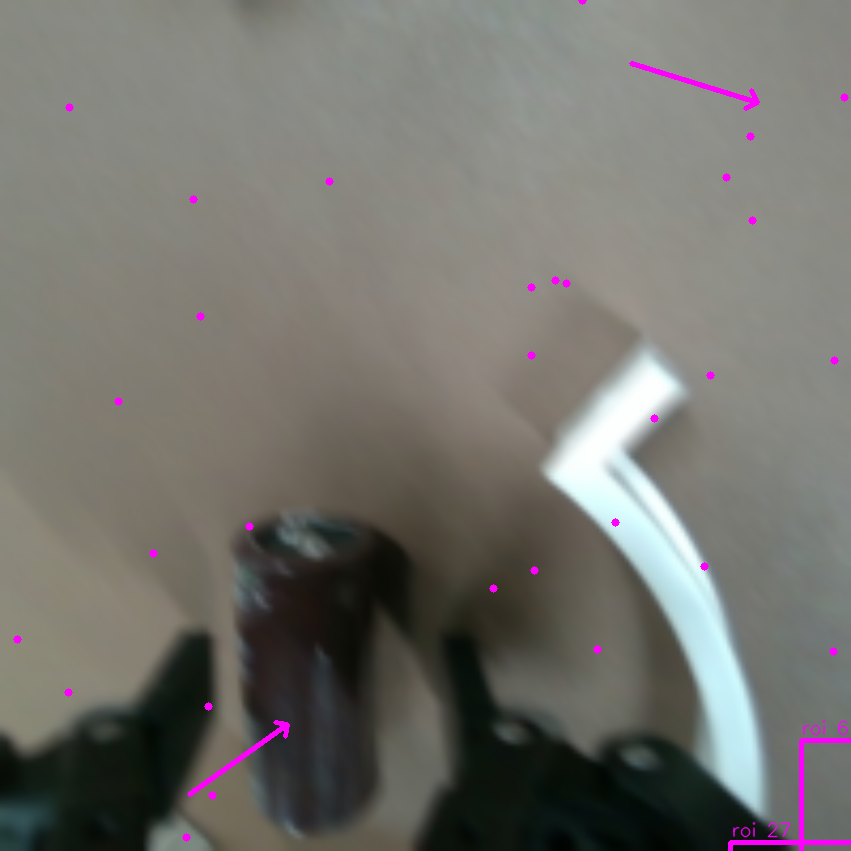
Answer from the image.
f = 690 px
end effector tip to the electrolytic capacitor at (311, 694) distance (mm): 37
